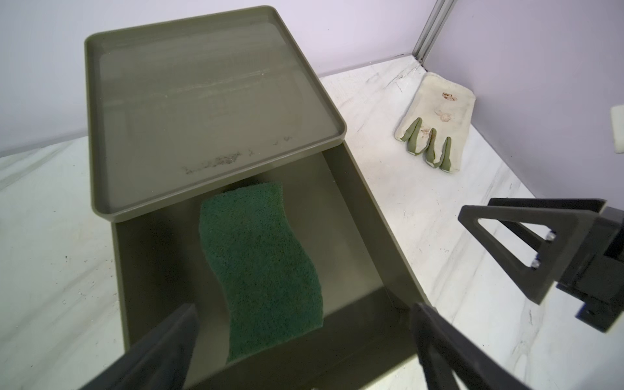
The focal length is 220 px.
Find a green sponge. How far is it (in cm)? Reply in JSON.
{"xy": [260, 256], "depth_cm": 16.6}
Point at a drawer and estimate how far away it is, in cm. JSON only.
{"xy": [374, 223], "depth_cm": 19.1}
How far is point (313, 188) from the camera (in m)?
0.241
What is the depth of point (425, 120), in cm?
49.4
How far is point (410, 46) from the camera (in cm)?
61.9
